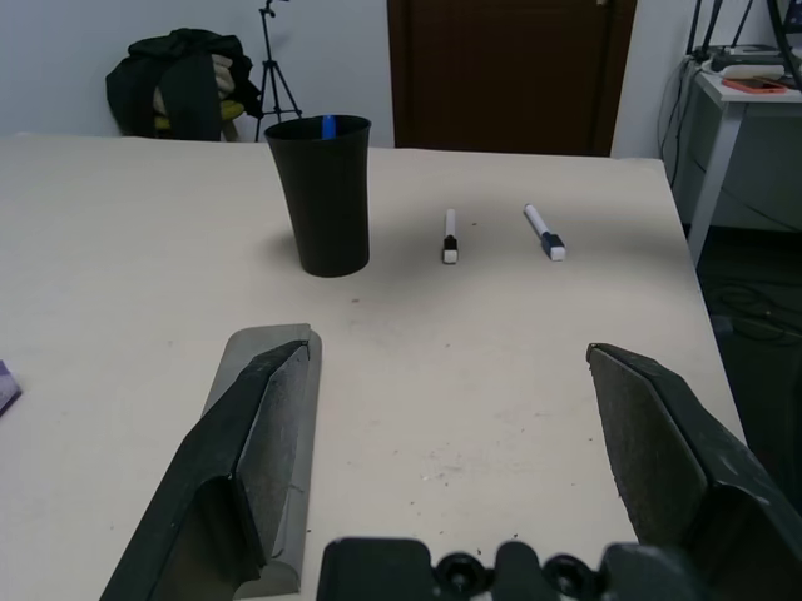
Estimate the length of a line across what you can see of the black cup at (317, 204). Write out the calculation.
Actual size ≈ 13.3 cm
Opposite edges: (317, 118), (317, 276)
Size in pixels = 276 − 118 = 158 px
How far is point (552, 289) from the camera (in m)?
0.378
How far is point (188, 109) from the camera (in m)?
1.527
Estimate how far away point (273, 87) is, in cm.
217.8
